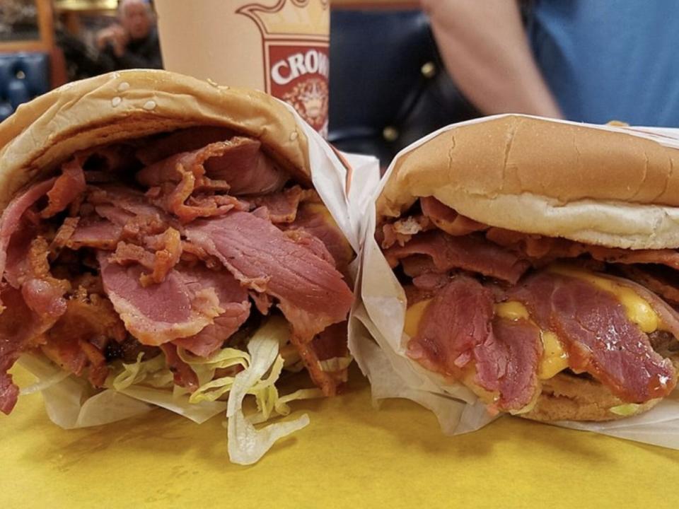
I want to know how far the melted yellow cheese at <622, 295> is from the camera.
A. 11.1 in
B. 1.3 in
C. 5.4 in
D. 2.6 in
A
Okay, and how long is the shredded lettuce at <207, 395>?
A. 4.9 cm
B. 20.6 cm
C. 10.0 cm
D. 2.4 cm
C
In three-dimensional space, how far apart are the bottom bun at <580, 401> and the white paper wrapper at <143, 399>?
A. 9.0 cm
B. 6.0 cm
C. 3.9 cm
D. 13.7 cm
D
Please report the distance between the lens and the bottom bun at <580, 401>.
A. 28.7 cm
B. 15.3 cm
A
